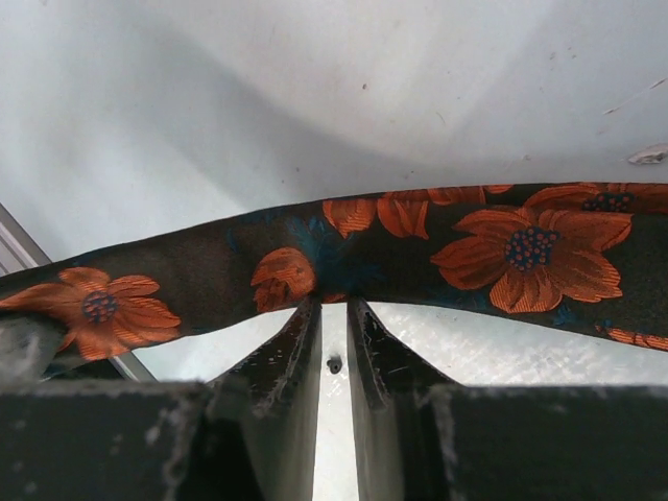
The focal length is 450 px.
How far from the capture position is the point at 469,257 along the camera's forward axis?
4.64 inches

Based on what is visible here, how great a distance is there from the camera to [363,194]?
5.40 inches

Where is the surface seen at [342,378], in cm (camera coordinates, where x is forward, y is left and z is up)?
(18.0, -0.4, -5.1)

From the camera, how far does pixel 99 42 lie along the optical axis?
0.184 metres

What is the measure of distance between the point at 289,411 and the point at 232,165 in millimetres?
121

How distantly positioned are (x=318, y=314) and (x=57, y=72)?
0.174 m

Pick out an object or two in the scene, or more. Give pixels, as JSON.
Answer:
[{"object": "tie", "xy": [535, 251]}]

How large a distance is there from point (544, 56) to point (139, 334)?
132 millimetres

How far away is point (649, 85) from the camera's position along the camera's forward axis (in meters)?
0.095

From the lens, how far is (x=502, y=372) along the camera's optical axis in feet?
0.460

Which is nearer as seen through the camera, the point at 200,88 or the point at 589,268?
the point at 589,268

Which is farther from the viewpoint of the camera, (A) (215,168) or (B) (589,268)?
(A) (215,168)

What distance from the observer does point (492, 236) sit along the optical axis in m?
0.114

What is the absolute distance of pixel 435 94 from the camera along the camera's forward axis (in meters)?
0.120

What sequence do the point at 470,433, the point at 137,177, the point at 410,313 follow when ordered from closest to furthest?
1. the point at 470,433
2. the point at 410,313
3. the point at 137,177

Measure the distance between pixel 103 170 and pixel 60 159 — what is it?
3.8cm

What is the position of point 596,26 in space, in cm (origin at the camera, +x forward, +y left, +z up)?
(9.7, -5.7, 4.9)

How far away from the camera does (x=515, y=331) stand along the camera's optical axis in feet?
0.436
